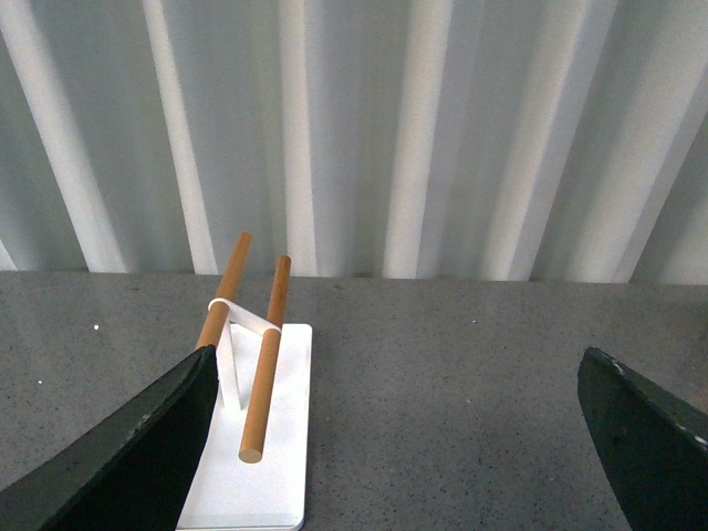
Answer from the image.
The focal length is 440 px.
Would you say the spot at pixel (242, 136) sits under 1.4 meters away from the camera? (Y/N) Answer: Y
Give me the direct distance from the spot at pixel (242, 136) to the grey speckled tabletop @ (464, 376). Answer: 0.404 meters
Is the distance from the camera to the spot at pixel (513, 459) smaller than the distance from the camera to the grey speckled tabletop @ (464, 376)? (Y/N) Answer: Y
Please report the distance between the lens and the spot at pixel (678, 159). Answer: 0.556 meters
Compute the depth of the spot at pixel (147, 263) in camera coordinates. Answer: 0.673 meters
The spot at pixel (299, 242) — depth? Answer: 0.631 meters
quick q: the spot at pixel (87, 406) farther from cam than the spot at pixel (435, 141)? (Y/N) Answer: N
